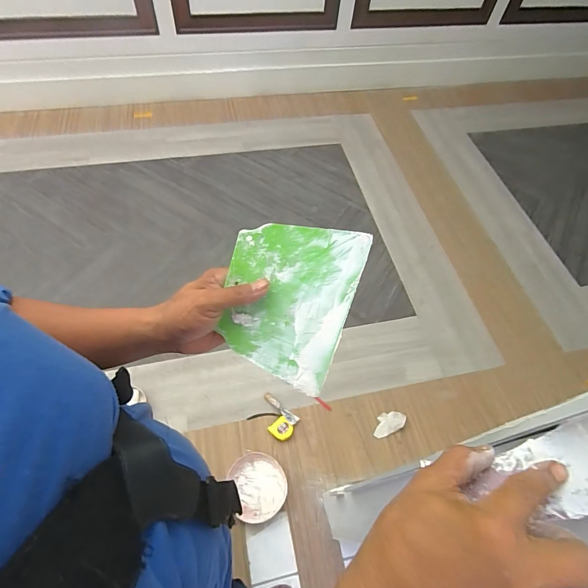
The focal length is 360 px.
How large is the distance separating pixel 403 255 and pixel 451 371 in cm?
61.4

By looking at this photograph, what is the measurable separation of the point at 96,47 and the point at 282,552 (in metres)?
2.593

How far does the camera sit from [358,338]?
1564 mm

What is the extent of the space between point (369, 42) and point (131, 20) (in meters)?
1.376

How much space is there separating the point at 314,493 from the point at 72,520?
3.901ft

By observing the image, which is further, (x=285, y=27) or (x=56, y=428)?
(x=285, y=27)

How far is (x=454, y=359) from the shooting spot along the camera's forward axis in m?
1.514

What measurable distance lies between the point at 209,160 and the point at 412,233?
118.4 centimetres

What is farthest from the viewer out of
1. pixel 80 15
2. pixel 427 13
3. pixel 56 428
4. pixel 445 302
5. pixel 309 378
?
pixel 427 13

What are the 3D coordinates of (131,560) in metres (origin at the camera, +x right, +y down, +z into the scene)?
(-0.094, 0.155, 0.205)

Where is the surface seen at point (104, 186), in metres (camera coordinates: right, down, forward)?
(-0.998, -0.566, 1.880)

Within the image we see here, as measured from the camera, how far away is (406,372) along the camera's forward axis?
149.2 centimetres

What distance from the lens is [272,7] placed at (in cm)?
202.6

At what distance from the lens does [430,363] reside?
1513 millimetres

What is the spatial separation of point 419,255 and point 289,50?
1.478 m

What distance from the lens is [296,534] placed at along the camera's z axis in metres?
1.176

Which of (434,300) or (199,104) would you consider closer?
(434,300)

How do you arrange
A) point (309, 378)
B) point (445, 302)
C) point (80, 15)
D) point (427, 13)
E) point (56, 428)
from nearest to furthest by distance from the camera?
point (56, 428), point (309, 378), point (445, 302), point (80, 15), point (427, 13)

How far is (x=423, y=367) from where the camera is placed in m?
1.504

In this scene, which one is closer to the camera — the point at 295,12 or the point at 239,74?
the point at 295,12

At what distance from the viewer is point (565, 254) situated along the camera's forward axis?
188.5 cm

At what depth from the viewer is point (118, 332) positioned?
366mm

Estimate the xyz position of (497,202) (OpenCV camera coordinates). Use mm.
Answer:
(1172, -524, 2085)
